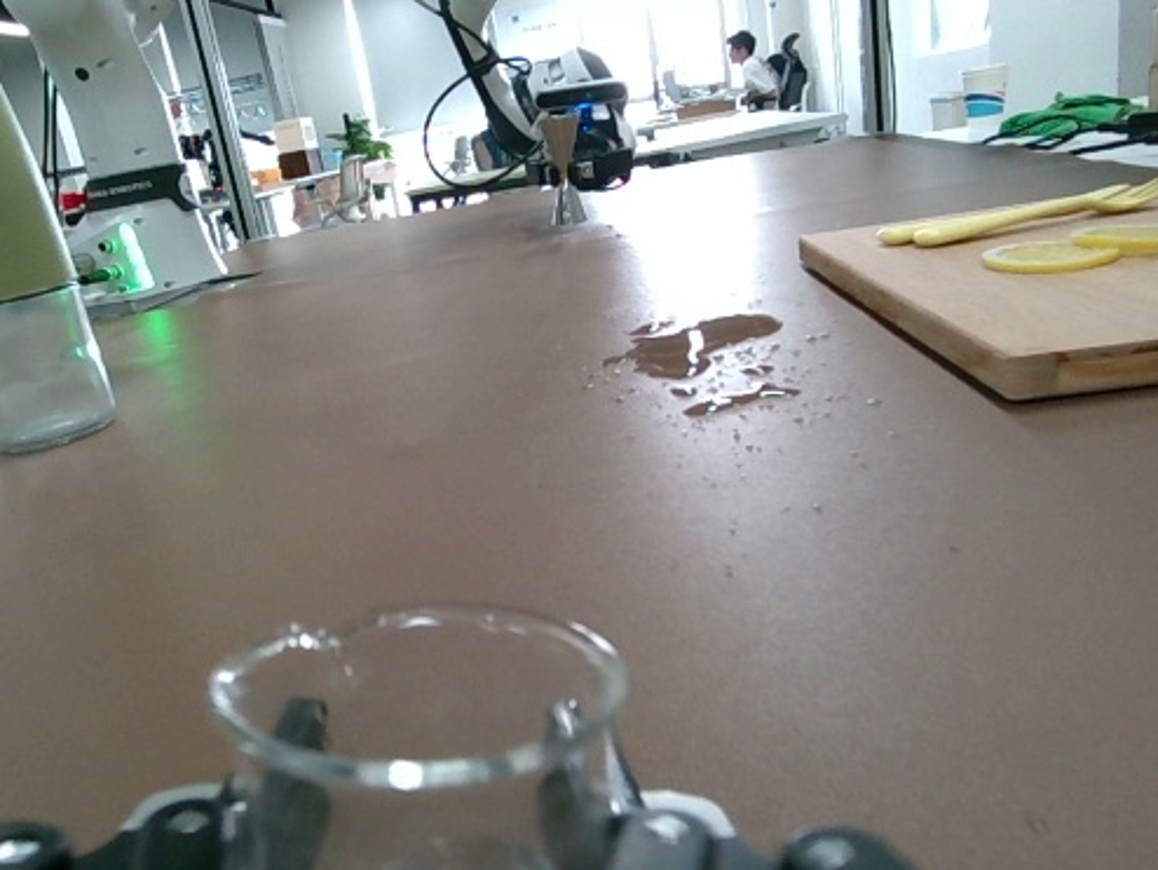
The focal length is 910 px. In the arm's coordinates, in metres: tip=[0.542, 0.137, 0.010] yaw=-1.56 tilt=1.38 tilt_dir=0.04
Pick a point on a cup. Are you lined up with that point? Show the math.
Cup: pixel (430, 793)
Going straight down, the gripper lands at: (468, 836)
Error right in the picture ≈ 0.003 m
Error up in the picture ≈ -0.030 m (measured in the arm's xy plane; from this camera angle, the point appears above the landing spot)
Picture right, in the arm's axes = (cos(yaw), sin(yaw)) = (cos(-1.56), sin(-1.56)) = (0.011, -1.000)
Picture up, in the arm's axes = (-sin(yaw), cos(yaw)) = (1.000, 0.011)
Move = error right × picture right + error up × picture up = 0.003 × (0.011, -1.000) + (-0.030) × (1.000, 0.011) = (-0.030, -0.003) m
Goal = tip + move = (0.542, 0.137) + (-0.030, -0.003) = (0.512, 0.134) m
Length of the move = √((-0.030)² + (-0.003)²) = 0.030 m
Lined up (within 0.02 m)? 0.030 ≥ 0.02, so no
